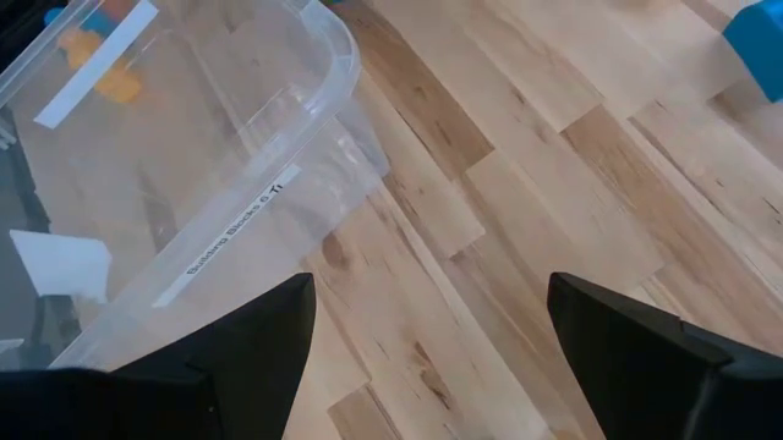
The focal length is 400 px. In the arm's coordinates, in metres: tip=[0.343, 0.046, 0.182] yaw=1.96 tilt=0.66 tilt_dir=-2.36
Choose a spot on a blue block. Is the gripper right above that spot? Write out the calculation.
Blue block: at (754, 31)
Going straight down, the gripper lands at: (488, 306)
Gap right in the image ≈ 0.185 m
Gap up in the image ≈ 0.180 m
Image right, in the arm's axes = (cos(yaw), sin(yaw)) = (cos(1.96), sin(1.96)) = (-0.379, 0.925)
Image up, in the arm's axes = (-sin(yaw), cos(yaw)) = (-0.925, -0.379)
Move = gap right * image right + gap up * image up = 0.185 * (-0.379, 0.925) + 0.180 * (-0.925, -0.379) = (-0.237, 0.103) m
Goal = tip + move = (0.343, 0.046) + (-0.237, 0.103) = (0.106, 0.149) m
Length of the move = sqrt((-0.237)^2 + 0.103^2) = 0.258 m
Lined up (within 0.02 m)? 0.258 >= 0.02, so no
